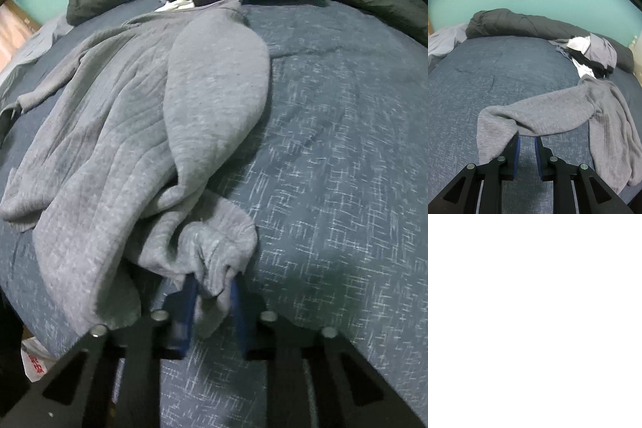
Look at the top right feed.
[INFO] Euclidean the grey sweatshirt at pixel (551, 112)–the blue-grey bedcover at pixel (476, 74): 34.0cm
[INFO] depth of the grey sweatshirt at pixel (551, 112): 30.4cm
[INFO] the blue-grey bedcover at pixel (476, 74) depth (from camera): 36.6cm
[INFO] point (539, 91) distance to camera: 36.4cm
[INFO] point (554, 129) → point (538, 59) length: 38.8cm
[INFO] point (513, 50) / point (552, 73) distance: 28.6cm
